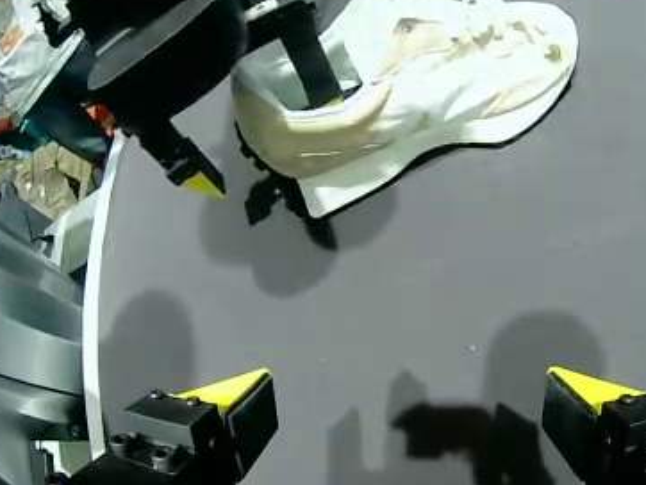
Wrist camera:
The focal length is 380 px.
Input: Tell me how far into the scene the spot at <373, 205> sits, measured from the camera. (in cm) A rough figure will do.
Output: Around 28 cm
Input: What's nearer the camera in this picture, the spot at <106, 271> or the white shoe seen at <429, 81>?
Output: The white shoe seen at <429, 81>
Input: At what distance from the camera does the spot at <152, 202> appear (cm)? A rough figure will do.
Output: Around 39 cm
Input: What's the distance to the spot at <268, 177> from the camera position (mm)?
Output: Around 334 mm
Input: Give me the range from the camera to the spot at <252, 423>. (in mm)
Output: Around 94 mm
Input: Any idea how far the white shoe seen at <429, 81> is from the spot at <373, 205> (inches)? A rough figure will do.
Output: Around 4 in
